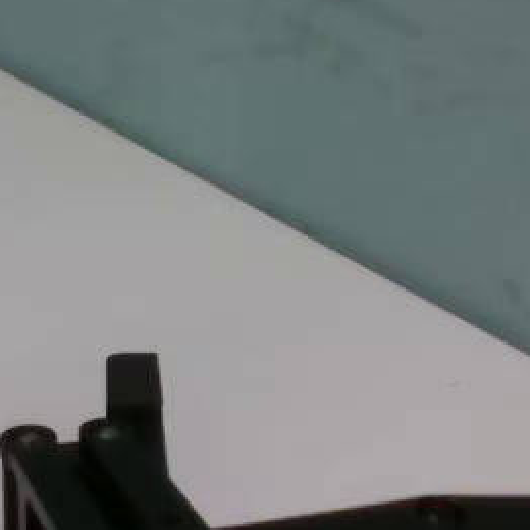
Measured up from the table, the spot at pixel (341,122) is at 4.9cm.
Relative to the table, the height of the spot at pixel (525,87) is 8.5cm.
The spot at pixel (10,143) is 0.0cm above the table.
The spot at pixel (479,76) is 8.3cm above the table.
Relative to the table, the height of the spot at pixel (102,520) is 12.3cm.
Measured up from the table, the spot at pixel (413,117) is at 6.1cm.
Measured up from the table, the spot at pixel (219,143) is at 1.8cm.
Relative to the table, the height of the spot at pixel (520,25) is 10.3cm.
